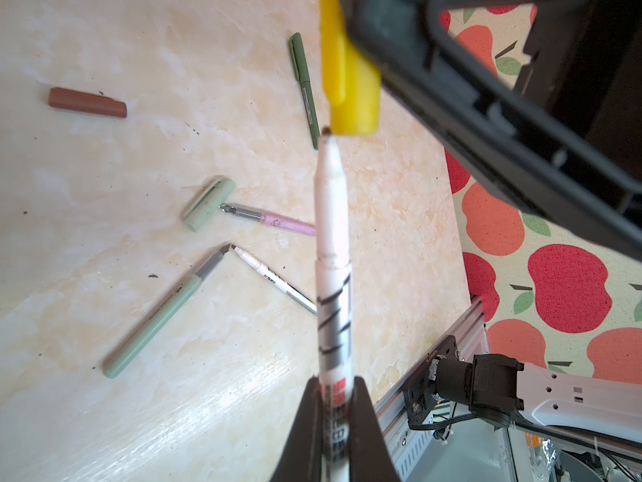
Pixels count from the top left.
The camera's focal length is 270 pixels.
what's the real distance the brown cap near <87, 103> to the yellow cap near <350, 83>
23.5 centimetres.
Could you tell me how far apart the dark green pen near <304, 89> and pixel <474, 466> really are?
75.4 centimetres.
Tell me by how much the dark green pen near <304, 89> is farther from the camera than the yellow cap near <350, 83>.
29.1 centimetres.
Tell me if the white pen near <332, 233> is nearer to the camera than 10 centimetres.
Yes.
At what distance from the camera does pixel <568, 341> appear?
58.3 centimetres.
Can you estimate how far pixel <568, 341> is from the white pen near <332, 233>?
78.4 centimetres.
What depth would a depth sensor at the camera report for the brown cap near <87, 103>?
19.8 centimetres.
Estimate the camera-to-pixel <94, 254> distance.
20.0 centimetres.
